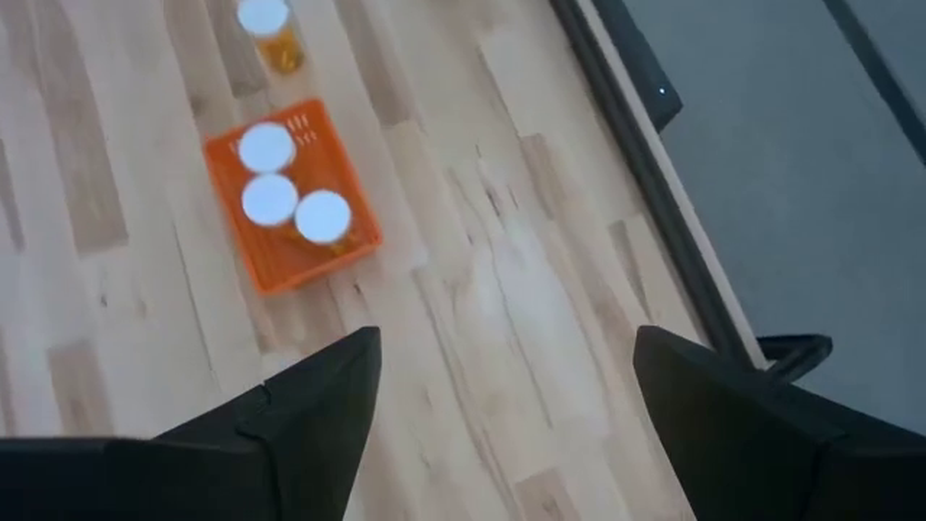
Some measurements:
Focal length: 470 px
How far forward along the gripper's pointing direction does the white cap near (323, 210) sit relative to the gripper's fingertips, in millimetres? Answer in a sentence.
In the pointing direction, the distance still to close between the jaws and the white cap near (323, 210) is 283 millimetres.
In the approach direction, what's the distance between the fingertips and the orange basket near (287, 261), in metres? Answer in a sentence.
To be level with the orange basket near (287, 261), the gripper must still advance 0.322 metres.
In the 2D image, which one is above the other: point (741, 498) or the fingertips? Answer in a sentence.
In the 2D image, the fingertips are above point (741, 498).
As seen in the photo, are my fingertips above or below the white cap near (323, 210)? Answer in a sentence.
In the photo, the fingertips are below the white cap near (323, 210).
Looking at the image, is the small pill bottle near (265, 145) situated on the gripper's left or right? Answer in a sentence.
To grasp the small pill bottle near (265, 145), the jaws have to slide left.
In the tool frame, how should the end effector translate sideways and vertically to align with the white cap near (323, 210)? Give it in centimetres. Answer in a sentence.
To line the gripper up with the white cap near (323, 210) in its own frame, it should move 12.7 centimetres to the left and 4.0 centimetres down.
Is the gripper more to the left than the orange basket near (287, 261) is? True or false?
false
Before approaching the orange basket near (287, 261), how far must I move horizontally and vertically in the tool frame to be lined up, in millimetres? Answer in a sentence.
The alignment correction needed for the orange basket near (287, 261) in the gripper's frame is 178 millimetres to the left and 98 millimetres down.
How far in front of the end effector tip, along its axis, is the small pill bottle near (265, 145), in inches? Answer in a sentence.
The approach depth from the fingertips to the small pill bottle near (265, 145) is about 12.3 inches.
